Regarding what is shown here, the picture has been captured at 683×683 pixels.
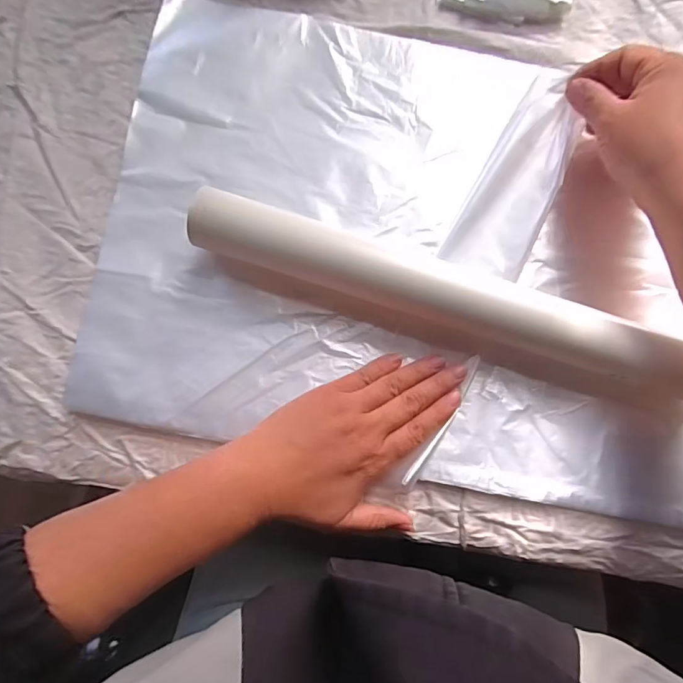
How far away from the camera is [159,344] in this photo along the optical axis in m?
0.343

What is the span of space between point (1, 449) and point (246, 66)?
31.5 centimetres

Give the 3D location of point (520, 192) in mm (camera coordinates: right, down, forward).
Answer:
(128, -103, 340)

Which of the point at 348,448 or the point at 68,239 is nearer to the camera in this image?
the point at 348,448

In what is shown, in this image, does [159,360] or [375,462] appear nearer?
[375,462]

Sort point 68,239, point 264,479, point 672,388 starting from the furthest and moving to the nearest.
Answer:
1. point 68,239
2. point 672,388
3. point 264,479

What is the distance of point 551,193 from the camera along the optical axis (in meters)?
0.337

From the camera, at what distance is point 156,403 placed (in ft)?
1.102

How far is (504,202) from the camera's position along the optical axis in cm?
34.1

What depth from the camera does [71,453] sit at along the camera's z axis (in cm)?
34.9

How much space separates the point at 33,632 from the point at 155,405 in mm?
141

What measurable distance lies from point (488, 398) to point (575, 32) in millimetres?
292

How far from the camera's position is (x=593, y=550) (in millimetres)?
309

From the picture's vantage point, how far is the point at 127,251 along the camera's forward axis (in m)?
0.357

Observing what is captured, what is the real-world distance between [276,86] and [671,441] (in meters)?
0.378

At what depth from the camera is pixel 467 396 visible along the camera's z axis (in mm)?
329

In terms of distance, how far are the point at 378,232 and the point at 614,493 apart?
245 mm

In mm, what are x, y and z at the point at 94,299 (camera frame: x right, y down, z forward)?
(-162, -26, 351)

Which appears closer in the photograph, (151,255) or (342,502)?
(342,502)

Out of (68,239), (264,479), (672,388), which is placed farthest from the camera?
(68,239)

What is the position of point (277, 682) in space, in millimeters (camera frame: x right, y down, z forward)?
(-24, 136, 187)

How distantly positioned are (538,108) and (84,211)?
1.069ft

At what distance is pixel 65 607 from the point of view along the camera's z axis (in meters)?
0.238
